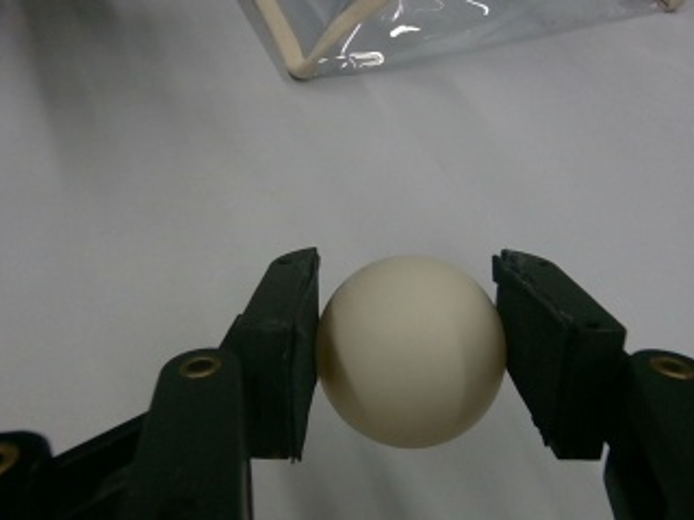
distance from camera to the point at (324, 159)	20 centimeters
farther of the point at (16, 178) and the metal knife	not in view
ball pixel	(413, 352)
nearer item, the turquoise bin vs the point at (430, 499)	turquoise bin not visible
